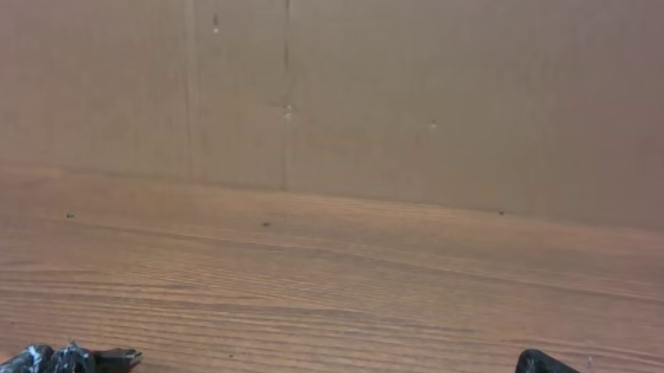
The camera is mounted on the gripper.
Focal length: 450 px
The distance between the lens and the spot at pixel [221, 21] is 59 centimetres.
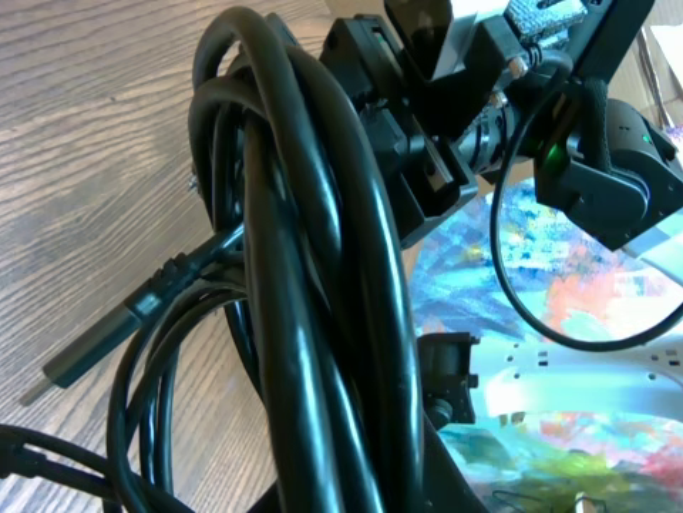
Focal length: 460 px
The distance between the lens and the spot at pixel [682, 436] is 108 centimetres.
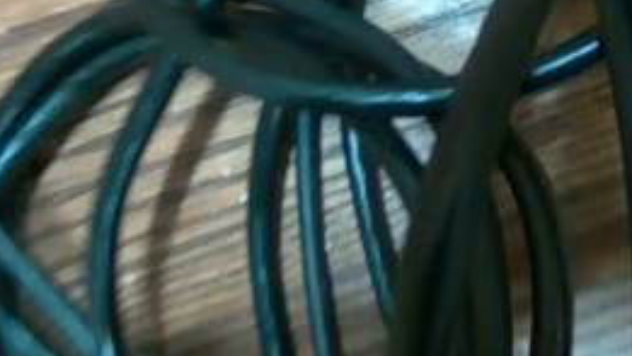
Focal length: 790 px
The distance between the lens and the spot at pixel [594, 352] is 13 centimetres.
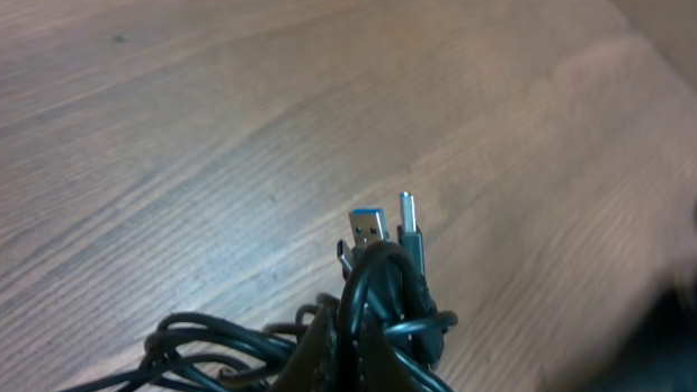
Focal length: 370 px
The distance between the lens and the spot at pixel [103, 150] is 33 centimetres.
